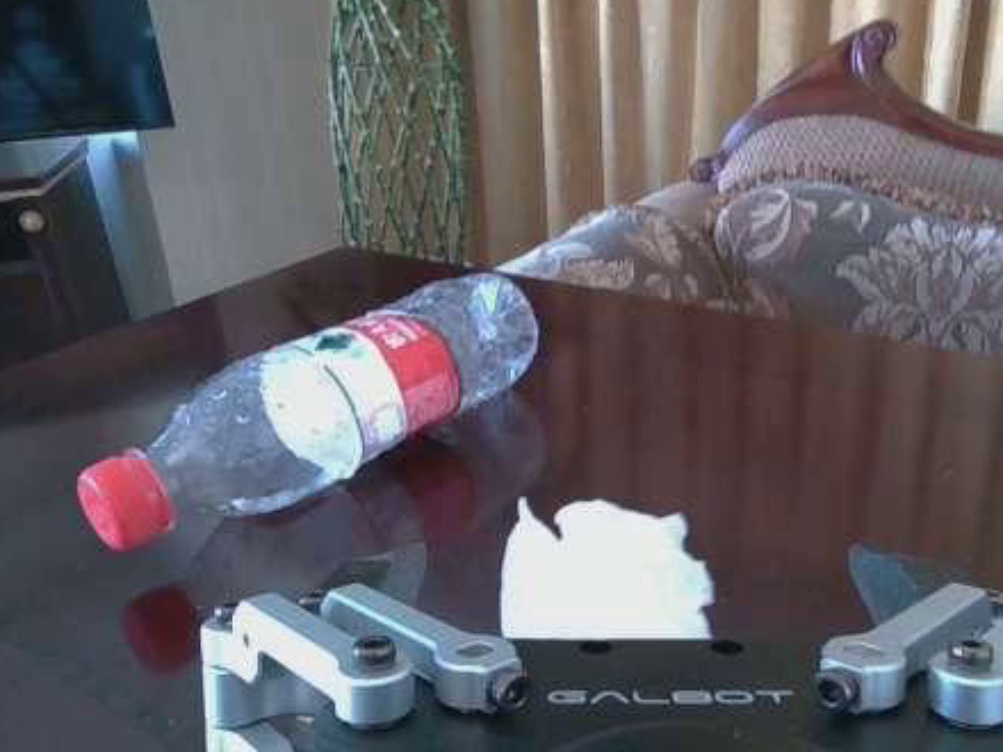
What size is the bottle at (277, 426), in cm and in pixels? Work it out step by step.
Real size ~ 20.9 cm
Edges: (86, 510), (533, 315)
Apparent size = sqrt((533 - 86)**2 + (510 - 315)**2) = 488 px
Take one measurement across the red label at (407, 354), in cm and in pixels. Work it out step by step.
Real size ~ 5.3 cm
Edges: (383, 315), (446, 418)
Apparent size = sqrt((446 - 383)**2 + (418 - 315)**2) = 121 px
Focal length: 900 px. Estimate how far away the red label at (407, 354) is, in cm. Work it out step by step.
Distance from the camera = focal length * real size / apparent size = 900 * 5.3 / 121 = 39.4 cm
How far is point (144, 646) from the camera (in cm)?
29.5
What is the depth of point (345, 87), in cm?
195.4
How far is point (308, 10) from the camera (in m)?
2.713
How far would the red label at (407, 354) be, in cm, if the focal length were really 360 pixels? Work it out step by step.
Distance from the camera = focal length * real size / apparent size = 360 * 5.3 / 121 = 15.8 cm
